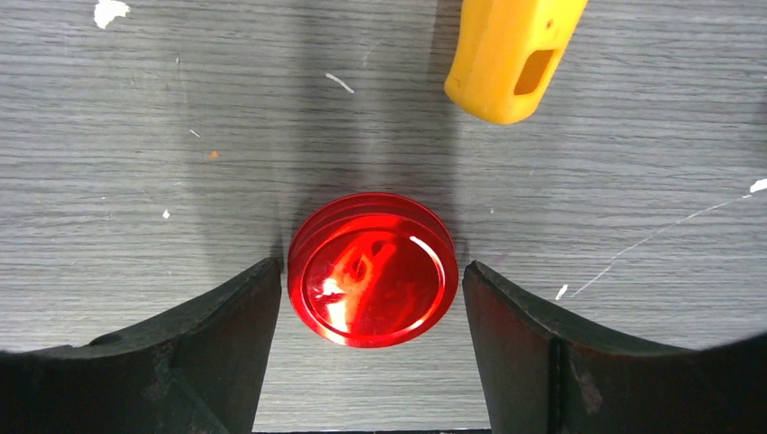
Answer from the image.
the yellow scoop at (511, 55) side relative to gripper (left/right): right
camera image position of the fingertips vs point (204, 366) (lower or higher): higher
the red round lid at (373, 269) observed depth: 13.3 centimeters
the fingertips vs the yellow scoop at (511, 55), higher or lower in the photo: lower
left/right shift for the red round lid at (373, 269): 0.1 centimeters to the right
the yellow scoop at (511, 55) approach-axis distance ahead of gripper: 0.8 centimeters
